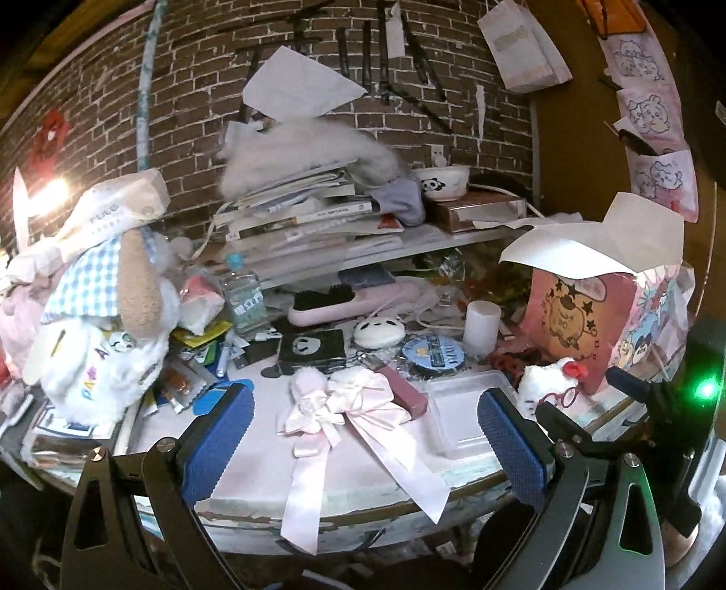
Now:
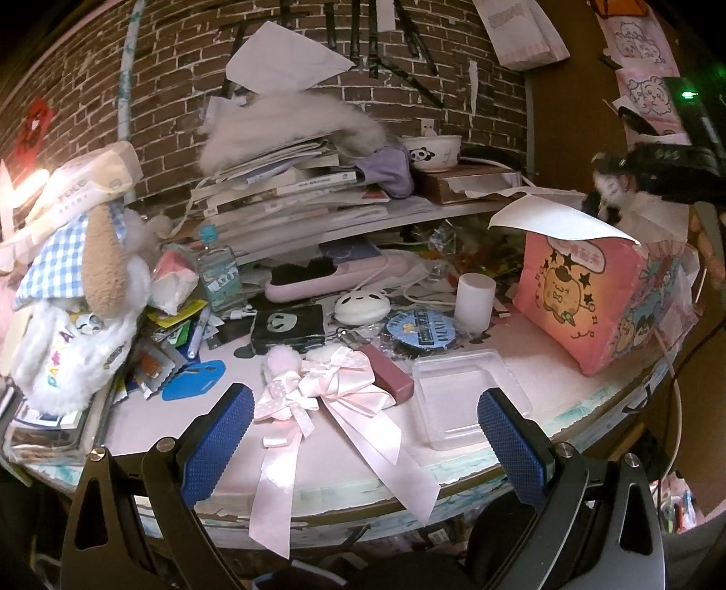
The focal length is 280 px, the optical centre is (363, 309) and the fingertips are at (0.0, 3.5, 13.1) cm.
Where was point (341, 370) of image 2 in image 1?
[364, 390]
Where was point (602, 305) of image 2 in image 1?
[603, 330]
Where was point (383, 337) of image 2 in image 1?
[399, 360]
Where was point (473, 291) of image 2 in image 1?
[481, 317]
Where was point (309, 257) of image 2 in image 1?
[329, 284]
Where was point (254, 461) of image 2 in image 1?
[286, 468]
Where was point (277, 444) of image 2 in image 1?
[307, 454]
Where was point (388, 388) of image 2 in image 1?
[405, 405]
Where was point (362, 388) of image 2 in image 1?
[382, 405]
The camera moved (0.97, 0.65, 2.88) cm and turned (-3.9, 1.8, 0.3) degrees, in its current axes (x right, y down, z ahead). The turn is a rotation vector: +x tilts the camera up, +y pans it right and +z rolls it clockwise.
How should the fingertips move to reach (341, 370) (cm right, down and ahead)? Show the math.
Match in image 1: (364, 390)
Lens distortion: small
With the camera's turn undone = (364, 390) rotated by (3.9, -1.8, -0.3) degrees = (356, 370)
Disparity in x = 356 - 341 = 15 px
Pixels from centre = 356 - 363 = -7 px
Depth = (focal length * move right - pixels from centre * move ahead) / disparity = (280 * 0.97 - (-7) * 2.88) / 15 = (271.6 - (-20.16)) / 15 = 291.76 / 15 = 19.5 cm
Right of the camera = (x - centre x) * depth / focal length = (341 - 363) * 19.5 / 280 = -1.5 cm
Down from the camera = (y - centre y) * depth / focal length = (370 - 309) * 19.5 / 280 = 4.2 cm
From the fingertips = (right, down, depth) - fingertips = (-1.5, 4.2, 19.5) - (0.0, 3.5, 13.1) = (-1.5, 0.7, 6.4) cm
Between the fingers? no
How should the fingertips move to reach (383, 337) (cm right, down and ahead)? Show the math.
Match in image 1: (399, 360)
Lens distortion: small
With the camera's turn undone = (399, 360) rotated by (3.9, -1.8, -0.3) degrees = (390, 340)
Disparity in x = 390 - 383 = 7 px, too small to triangulate
Estimated depth ≈ 26.4 cm
Right of the camera = (x - centre x) * depth / focal length = (383 - 363) * 26.4 / 280 = 1.9 cm
Down from the camera = (y - centre y) * depth / focal length = (337 - 309) * 26.4 / 280 = 2.6 cm
From the fingertips = (right, down, depth) - fingertips = (1.9, 2.6, 26.4) - (0.0, 3.5, 13.1) = (1.9, -0.9, 13.3) cm
Between the fingers? no
